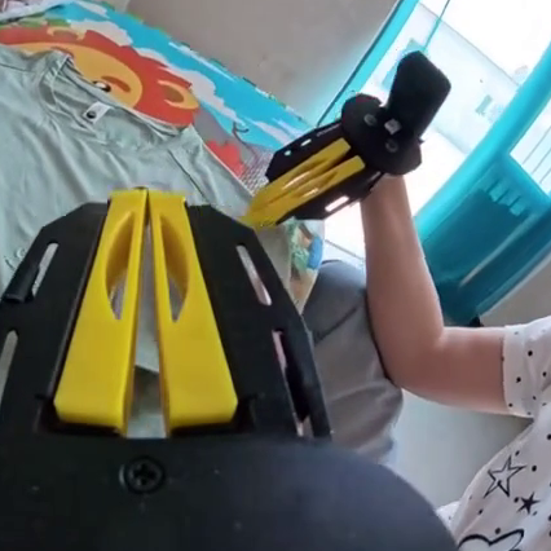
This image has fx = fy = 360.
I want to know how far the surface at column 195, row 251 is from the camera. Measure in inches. Around 3.7 in.
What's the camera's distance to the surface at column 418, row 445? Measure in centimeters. Around 175.8 cm.
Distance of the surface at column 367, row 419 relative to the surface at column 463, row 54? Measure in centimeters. Around 207.8 cm.
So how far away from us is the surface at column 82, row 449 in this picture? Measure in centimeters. Around 5.1 cm.
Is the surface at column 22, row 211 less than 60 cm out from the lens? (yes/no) Yes.
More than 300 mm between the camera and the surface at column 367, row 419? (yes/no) Yes.
